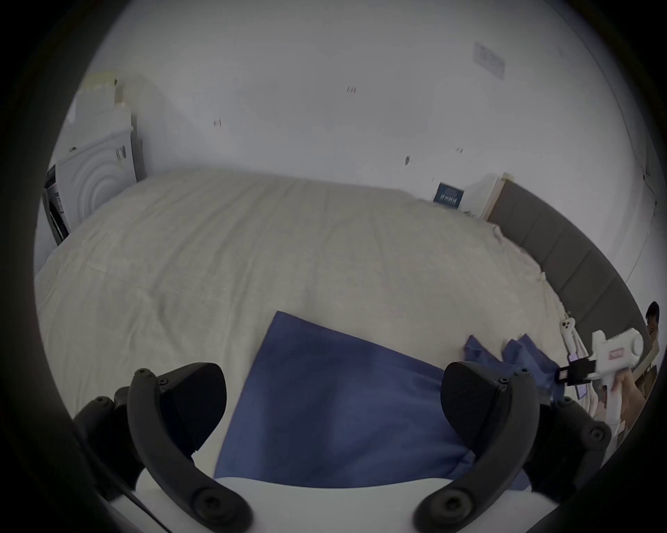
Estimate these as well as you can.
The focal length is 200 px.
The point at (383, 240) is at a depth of 50.0cm.
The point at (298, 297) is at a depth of 31.5cm.
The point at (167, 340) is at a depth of 20.5cm.
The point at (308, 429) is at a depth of 17.5cm.
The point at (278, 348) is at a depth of 24.3cm.
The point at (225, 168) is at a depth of 86.1cm.
